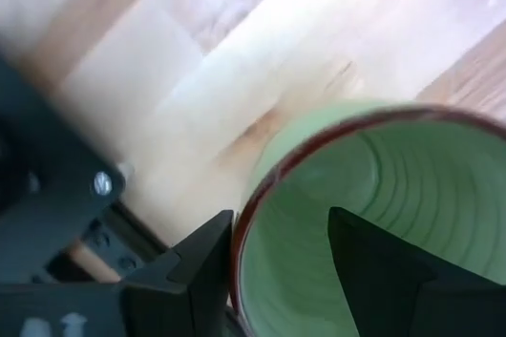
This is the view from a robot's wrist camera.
1. How far does the hand need to go straight ahead to be even with the green mug at column 389, row 152? Report lengths in mm.
Still 59mm.
2. The green mug at column 389, row 152 — left of the gripper or not? (yes/no)
No.
3. Based on the wrist camera, what up or down move of the end effector aligns it with the green mug at column 389, row 152? Report lengths in mm.
Moving 8mm up aligns it.
